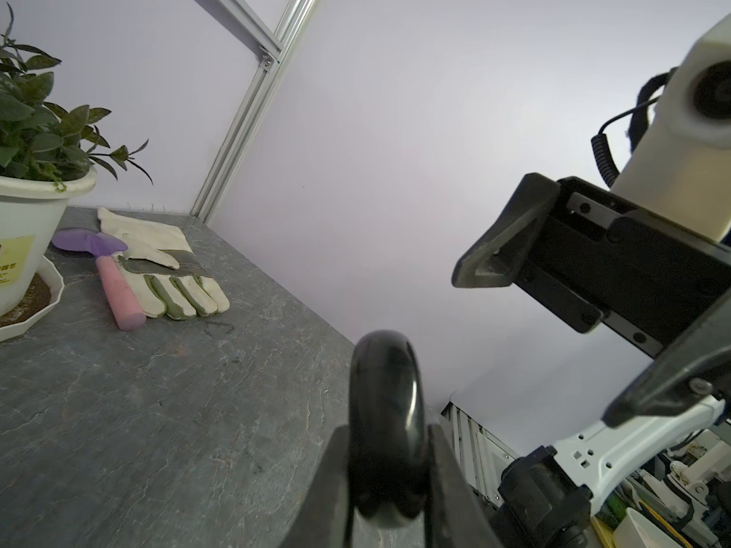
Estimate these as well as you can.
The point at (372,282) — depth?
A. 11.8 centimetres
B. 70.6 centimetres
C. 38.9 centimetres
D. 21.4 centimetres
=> B
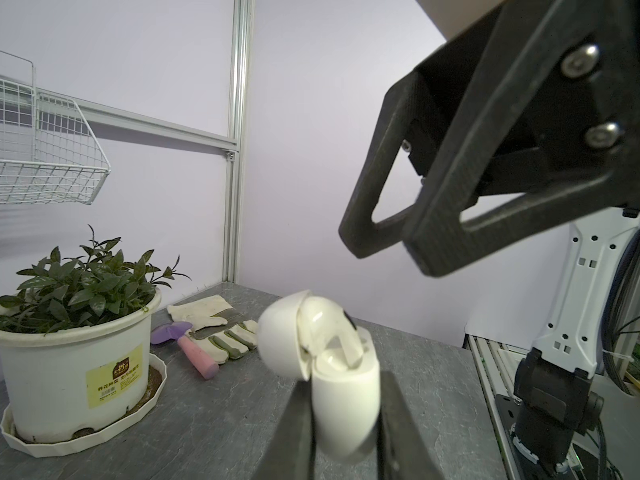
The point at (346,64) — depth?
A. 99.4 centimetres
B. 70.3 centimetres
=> B
